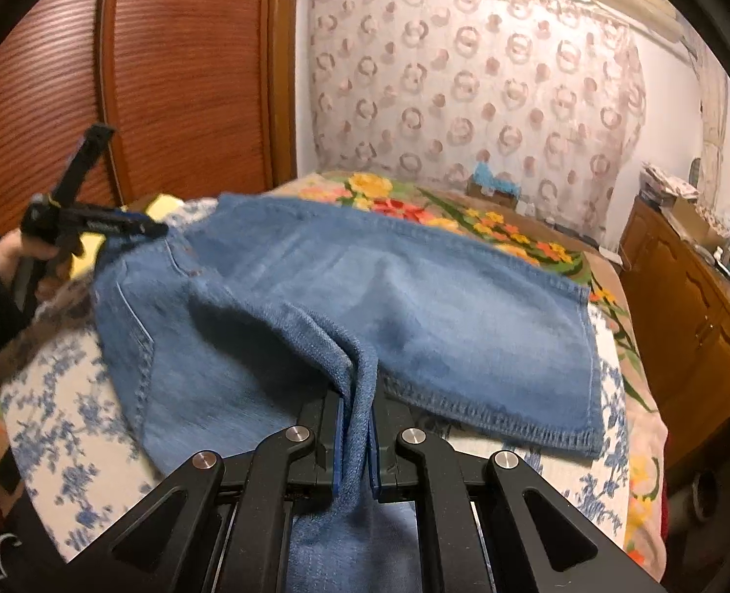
Please tell me the depth of the surface at (558, 385) as seen from the camera.
1: 8 in 2: 4 in
1
Please give distance of the surface at (116, 177) from the surface at (558, 385).
1: 24 in 2: 127 in 3: 42 in 4: 73 in
3
What distance separates the surface at (594, 239) from the camera?
1: 14 in 2: 62 in 3: 38 in 4: 23 in
2
how far away is the surface at (120, 219) from the surface at (254, 122)
1: 22 in 2: 85 in 3: 43 in
3
For the surface at (608, 327) and the surface at (116, 177), whose distance to the camera is larger?
1: the surface at (116, 177) 2: the surface at (608, 327)
1
Find the distance between the surface at (594, 239) and the surface at (608, 327).
1: 44 in 2: 124 in 3: 74 in
3
